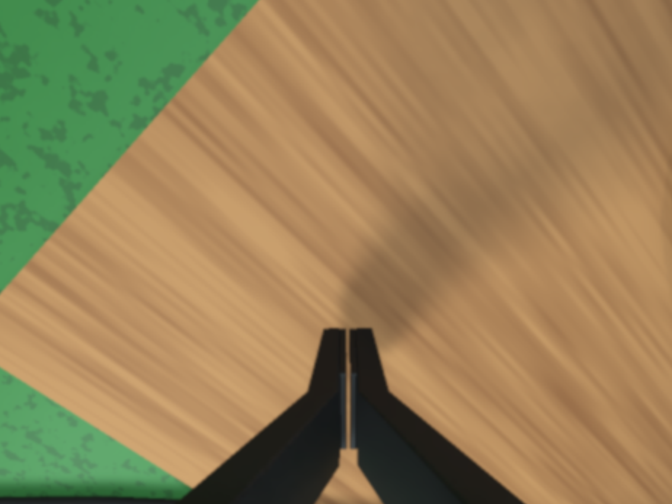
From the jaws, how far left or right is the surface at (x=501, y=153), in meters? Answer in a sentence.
Lining my fingers up with the surface at (x=501, y=153) takes a sideways move of 0.035 meters to the right.
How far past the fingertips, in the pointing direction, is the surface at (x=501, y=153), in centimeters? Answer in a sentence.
The forward distance from the fingertips along the gripper's axis to the surface at (x=501, y=153) is 0.6 centimeters.
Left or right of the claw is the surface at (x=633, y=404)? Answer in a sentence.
From the hand's current position, the surface at (x=633, y=404) is to the right.
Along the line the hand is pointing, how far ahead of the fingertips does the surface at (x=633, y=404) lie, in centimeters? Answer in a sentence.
Ignoring sideways offset, the surface at (x=633, y=404) is ahead of the fingertips along the tool axis by 1.3 centimeters.
